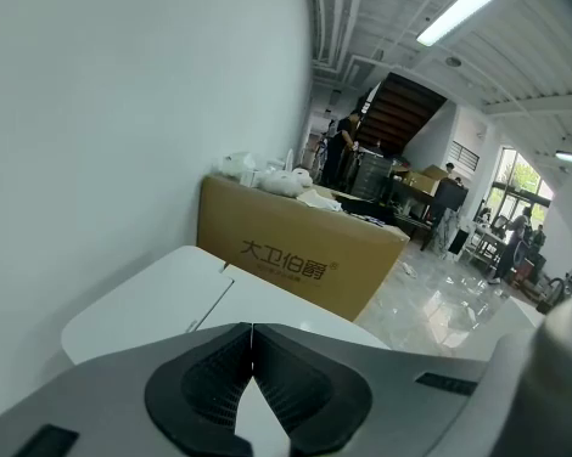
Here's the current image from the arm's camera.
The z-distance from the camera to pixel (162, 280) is 34.5 cm.
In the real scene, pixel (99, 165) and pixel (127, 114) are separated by 13.2 cm, point to point.
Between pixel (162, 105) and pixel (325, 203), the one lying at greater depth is pixel (325, 203).
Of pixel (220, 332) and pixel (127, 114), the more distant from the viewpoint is pixel (127, 114).
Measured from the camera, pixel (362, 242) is 65.3 cm away.
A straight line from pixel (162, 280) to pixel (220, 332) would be 35.8 cm long.
